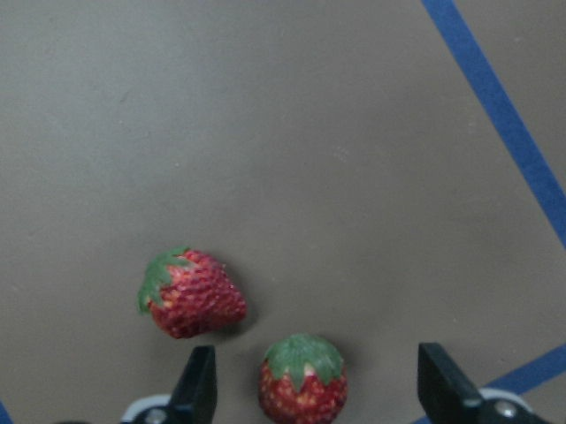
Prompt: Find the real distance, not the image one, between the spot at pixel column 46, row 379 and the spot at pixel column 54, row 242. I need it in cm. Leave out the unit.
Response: 5.8

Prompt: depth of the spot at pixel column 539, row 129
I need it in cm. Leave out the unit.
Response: 15.3

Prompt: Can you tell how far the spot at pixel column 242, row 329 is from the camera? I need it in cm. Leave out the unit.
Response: 16.5

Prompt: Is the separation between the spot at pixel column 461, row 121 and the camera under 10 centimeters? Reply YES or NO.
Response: NO.

